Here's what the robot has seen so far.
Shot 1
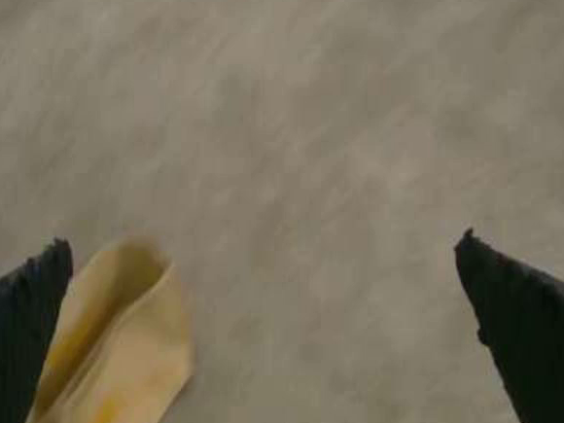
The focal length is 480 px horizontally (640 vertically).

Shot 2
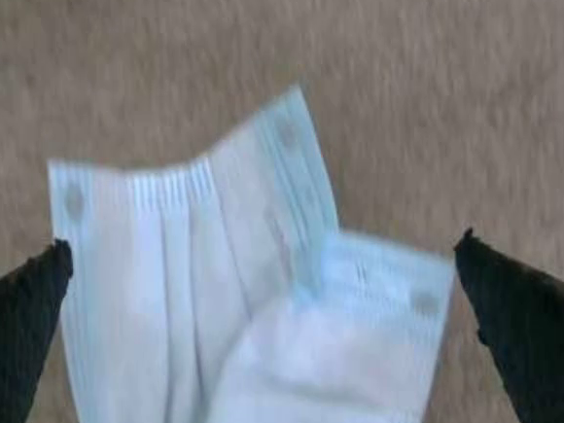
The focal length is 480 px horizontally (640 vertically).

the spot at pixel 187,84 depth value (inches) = 6
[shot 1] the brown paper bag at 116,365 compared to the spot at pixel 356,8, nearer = brown paper bag at 116,365
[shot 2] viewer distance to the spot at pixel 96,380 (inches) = 6
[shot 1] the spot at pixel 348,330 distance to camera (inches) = 20
